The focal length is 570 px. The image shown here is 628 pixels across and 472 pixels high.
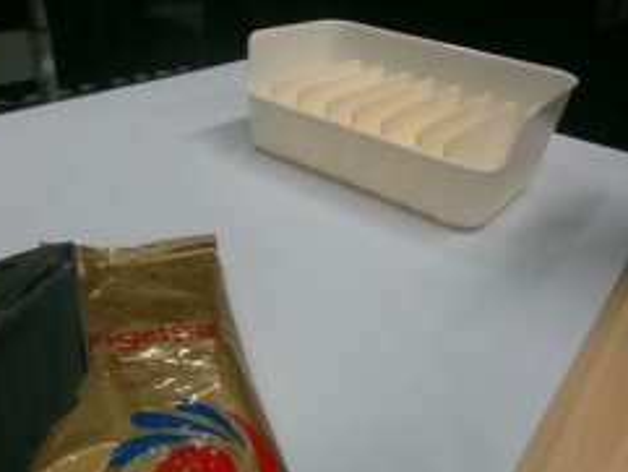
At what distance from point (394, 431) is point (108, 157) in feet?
1.054

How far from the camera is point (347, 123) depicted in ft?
1.408

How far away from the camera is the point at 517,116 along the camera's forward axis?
46.3cm

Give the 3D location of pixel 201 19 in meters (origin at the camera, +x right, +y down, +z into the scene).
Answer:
(-0.366, -0.705, 1.855)

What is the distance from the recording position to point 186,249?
31.4cm

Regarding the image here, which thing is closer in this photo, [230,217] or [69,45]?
[230,217]

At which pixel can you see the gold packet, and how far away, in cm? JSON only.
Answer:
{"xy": [165, 455], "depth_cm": 19.1}

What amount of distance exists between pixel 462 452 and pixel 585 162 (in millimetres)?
391

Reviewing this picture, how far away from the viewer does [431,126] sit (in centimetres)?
39.2

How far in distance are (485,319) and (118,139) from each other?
33.5 centimetres

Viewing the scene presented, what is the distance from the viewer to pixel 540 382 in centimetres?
27.6

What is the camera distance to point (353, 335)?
294 mm

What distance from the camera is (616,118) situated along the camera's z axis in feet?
2.773

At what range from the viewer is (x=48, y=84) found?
1.867 m

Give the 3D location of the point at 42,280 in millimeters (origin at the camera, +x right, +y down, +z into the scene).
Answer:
(-36, 6, 75)

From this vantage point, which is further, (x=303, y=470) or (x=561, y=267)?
(x=561, y=267)

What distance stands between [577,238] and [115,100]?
1.440 feet

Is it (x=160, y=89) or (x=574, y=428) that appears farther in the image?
(x=160, y=89)
